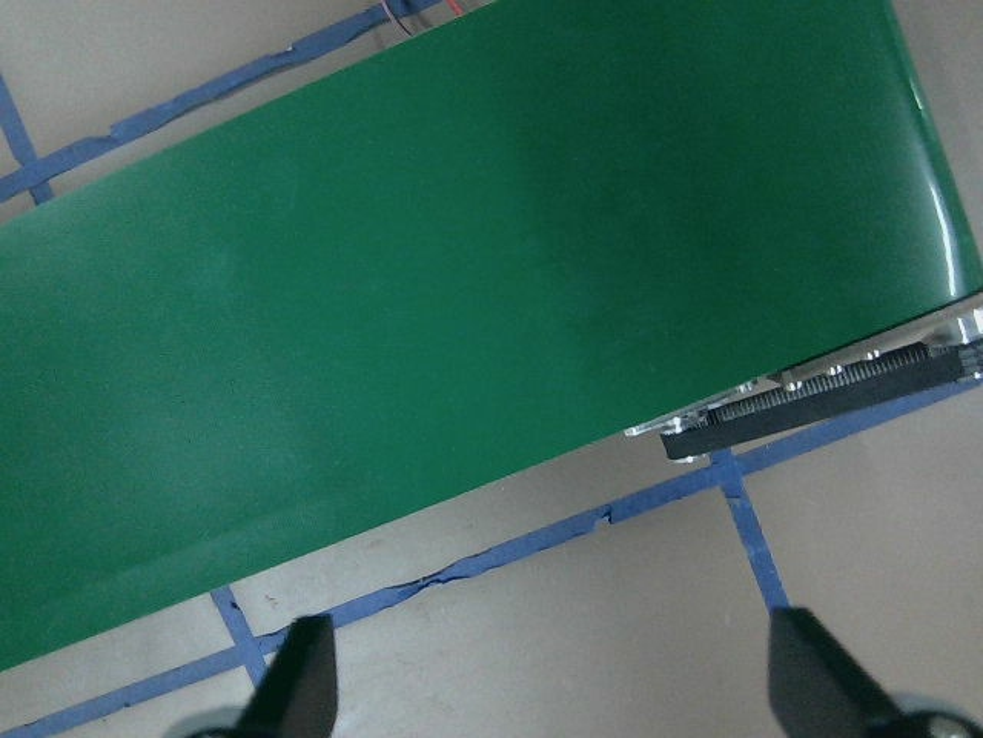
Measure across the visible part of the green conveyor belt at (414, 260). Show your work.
Physical size ≈ 14.7 cm
Edges: (342, 72), (498, 477)
Apparent size = √((498 − 342)² + (477 − 72)²) = 434 px
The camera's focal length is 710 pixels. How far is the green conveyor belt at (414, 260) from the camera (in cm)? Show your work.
Distance = focal length × physical size ÷ apparent size = 710 × 14.7 ÷ 434 = 24.0 cm
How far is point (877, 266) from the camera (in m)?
0.237
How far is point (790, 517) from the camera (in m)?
0.322
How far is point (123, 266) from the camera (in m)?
0.250
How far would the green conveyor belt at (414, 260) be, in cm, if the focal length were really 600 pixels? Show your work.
Distance = focal length × physical size ÷ apparent size = 600 × 14.7 ÷ 434 = 20.3 cm
